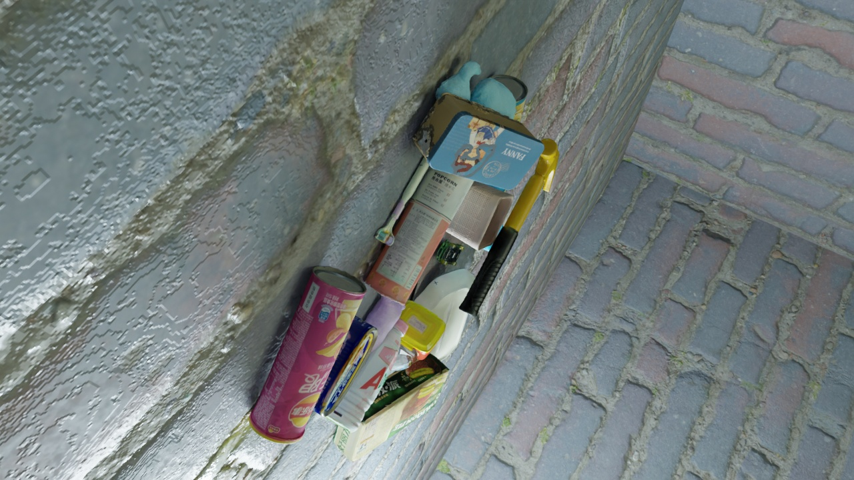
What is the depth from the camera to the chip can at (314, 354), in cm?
74.2
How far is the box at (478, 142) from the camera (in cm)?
82.3
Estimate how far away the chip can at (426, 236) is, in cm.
88.7
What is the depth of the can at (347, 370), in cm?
88.5
